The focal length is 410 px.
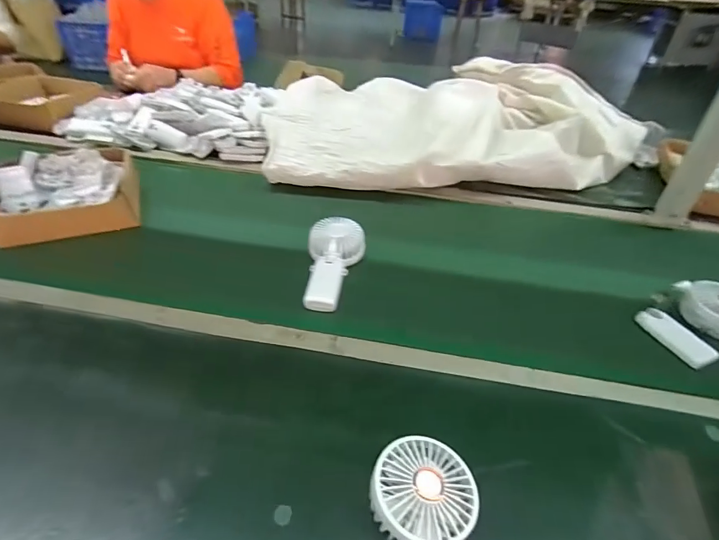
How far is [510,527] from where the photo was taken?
0.39 metres

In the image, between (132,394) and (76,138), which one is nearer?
(132,394)

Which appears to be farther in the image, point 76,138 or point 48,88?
point 48,88

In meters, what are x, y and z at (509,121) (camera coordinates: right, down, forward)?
(0.319, -0.316, 0.868)

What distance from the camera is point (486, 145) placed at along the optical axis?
31.36 inches

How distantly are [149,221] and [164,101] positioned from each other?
15.42 inches

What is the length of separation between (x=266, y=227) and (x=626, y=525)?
639 mm

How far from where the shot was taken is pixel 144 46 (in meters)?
1.24

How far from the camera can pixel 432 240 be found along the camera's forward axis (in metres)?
0.93

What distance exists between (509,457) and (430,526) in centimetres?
14.8

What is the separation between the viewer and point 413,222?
88.9 cm

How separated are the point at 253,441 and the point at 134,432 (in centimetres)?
12.4

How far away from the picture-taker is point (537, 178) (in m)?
0.78

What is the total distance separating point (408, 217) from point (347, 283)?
24.6 cm

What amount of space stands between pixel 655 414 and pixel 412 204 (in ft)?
1.81

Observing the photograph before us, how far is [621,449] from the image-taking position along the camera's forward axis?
41.3 centimetres

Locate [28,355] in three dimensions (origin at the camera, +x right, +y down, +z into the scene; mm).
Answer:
(-392, 101, 482)

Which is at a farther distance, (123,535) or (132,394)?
(132,394)

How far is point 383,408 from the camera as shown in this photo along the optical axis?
469 mm

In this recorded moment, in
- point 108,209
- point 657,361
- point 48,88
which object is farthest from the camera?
point 48,88

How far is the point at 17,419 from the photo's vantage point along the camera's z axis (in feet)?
1.41

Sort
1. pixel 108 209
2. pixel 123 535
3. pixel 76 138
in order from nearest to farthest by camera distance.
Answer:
pixel 123 535, pixel 108 209, pixel 76 138

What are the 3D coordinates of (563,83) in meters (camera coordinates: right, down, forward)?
(0.420, -0.383, 0.839)
